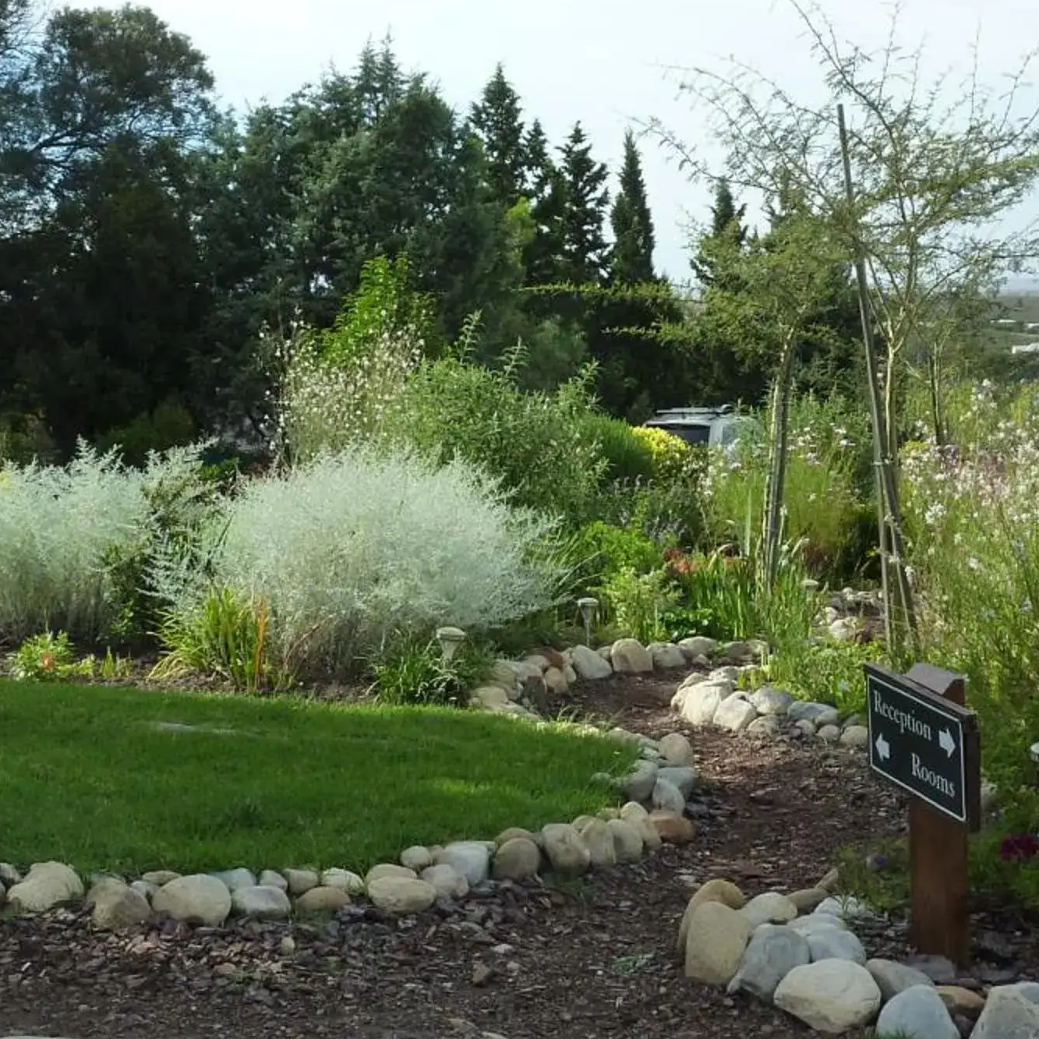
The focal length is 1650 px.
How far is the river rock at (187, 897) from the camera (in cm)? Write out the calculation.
Edges: (152, 900), (232, 900)
Real size ≈ 20.4 cm
Size in the image = 232 - 152 = 80 px
Distance = focal length * real size / size in the image = 1650 * 20.4 / 80 = 420.8 cm
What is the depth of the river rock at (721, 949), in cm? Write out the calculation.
Edges: (715, 900), (715, 986)
Real size ≈ 20.8 cm
Size in the image = 986 - 900 = 86 px
Distance = focal length * real size / size in the image = 1650 * 20.8 / 86 = 399.1 cm
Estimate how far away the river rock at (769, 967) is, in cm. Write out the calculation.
Edges: (790, 925), (757, 998)
Real size ≈ 18.6 cm
Size in the image = sqrt((790 - 757)^2 + (998 - 925)^2) = 80 px
Distance = focal length * real size / size in the image = 1650 * 18.6 / 80 = 383.6 cm
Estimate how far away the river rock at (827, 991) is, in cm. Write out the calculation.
Edges: (772, 996), (882, 996)
Real size ≈ 24.3 cm
Size in the image = 882 - 772 = 110 px
Distance = focal length * real size / size in the image = 1650 * 24.3 / 110 = 364.5 cm
